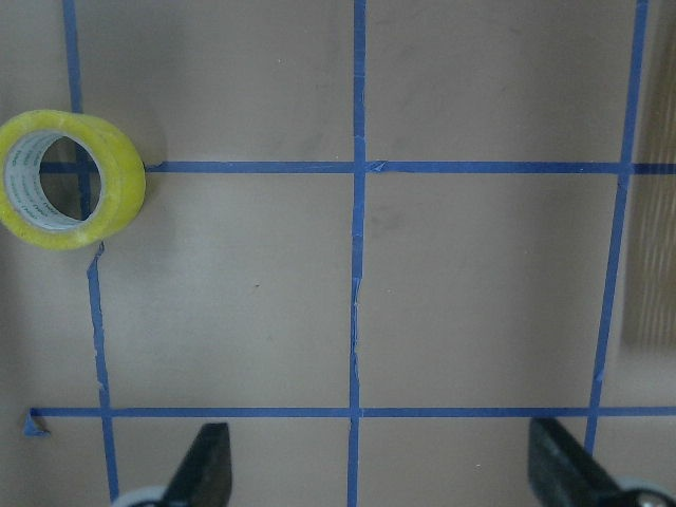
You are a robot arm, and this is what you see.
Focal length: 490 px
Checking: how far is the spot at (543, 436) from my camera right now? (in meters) 0.136 m.
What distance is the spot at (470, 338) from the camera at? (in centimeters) Roughly 47.2 cm.
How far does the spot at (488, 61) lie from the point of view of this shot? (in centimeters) I'd say 42.0 cm.
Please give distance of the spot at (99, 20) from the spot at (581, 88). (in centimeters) It comes to 41.7 cm.
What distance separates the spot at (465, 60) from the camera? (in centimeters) The spot at (465, 60) sits about 41.9 cm away.
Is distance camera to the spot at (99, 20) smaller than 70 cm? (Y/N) Y
